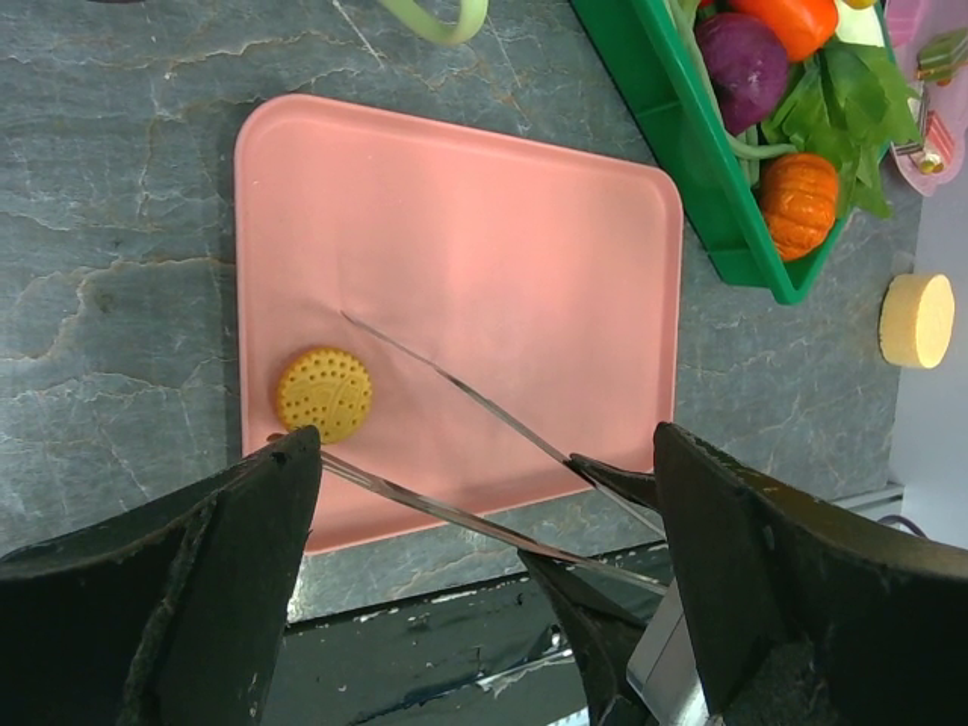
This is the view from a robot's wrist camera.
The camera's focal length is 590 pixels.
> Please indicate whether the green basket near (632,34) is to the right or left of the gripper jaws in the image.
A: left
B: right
B
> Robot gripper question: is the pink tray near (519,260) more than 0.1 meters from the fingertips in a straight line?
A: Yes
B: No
A
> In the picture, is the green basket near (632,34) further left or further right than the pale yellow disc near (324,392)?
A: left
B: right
B
